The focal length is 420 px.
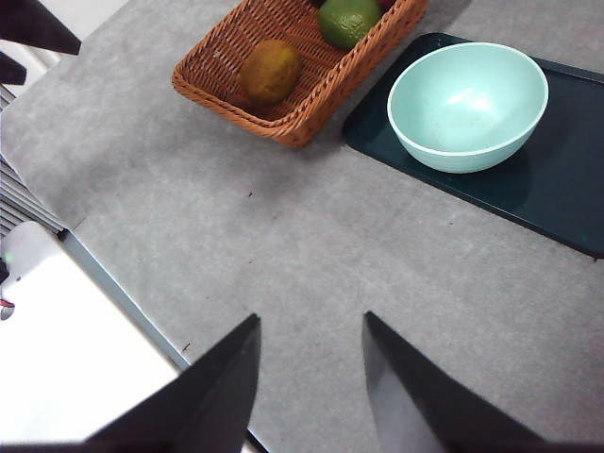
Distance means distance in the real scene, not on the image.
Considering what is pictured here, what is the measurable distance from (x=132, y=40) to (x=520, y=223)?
1.998 feet

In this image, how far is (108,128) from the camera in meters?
0.561

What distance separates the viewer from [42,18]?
0.306m

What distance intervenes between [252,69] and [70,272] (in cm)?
28.7

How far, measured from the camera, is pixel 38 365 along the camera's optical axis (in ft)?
1.322

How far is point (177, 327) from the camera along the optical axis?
15.01 inches

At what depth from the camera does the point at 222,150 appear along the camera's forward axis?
478 mm

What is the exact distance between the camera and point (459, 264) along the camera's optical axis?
33.4cm

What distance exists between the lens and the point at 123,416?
0.243ft

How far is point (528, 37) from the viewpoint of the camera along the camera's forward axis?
0.428m

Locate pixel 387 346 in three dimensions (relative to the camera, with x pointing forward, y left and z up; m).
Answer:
(0.098, -0.018, -0.028)

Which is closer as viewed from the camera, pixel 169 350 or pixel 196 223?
pixel 169 350

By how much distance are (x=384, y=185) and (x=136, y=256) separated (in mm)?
260

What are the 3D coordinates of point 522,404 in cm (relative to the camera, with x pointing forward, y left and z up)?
(27.6, -13.8, -11.6)

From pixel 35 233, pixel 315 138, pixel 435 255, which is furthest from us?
pixel 35 233

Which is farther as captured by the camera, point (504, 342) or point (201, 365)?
point (504, 342)

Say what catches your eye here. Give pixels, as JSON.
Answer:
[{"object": "basket", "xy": [284, 117]}]

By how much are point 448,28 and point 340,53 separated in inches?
4.71
